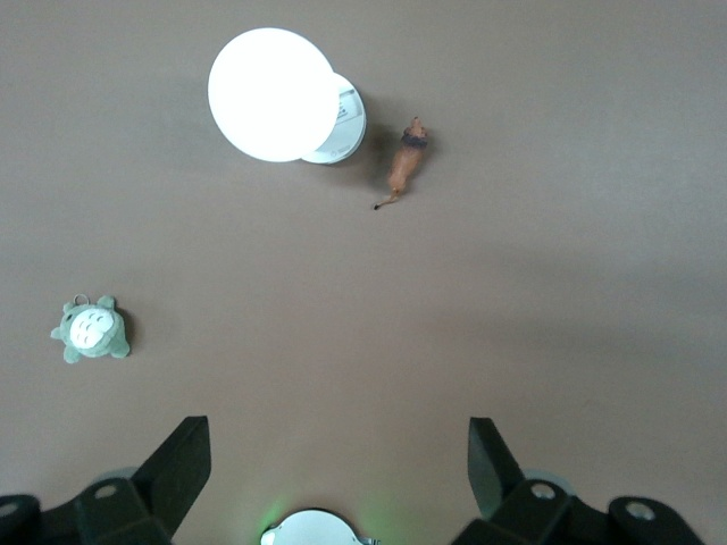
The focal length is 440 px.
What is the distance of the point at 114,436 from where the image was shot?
29.46 inches

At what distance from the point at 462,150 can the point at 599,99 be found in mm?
189

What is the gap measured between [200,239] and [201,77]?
228 millimetres

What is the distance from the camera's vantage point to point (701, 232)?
1.994 feet

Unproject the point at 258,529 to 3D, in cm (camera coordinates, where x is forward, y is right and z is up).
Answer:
(76.7, -19.1, -44.4)

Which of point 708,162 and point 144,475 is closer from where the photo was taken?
point 144,475

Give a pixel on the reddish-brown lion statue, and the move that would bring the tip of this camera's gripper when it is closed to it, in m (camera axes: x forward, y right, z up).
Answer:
[404, 165], offset (0.399, 0.059, 0.206)

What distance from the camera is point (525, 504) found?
100mm

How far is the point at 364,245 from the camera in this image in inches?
25.44

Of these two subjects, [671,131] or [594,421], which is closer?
[671,131]

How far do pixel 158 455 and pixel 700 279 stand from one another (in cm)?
73.2

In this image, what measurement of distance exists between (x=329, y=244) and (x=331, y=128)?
9.92 inches

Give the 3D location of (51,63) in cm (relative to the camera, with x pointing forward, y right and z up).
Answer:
(62.2, -44.9, 30.5)

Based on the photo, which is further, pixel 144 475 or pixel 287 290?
pixel 287 290

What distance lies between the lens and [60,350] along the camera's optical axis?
2.358 ft

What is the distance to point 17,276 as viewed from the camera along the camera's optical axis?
0.695m

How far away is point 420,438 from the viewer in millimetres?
706

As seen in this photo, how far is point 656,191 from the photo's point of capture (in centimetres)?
60.1
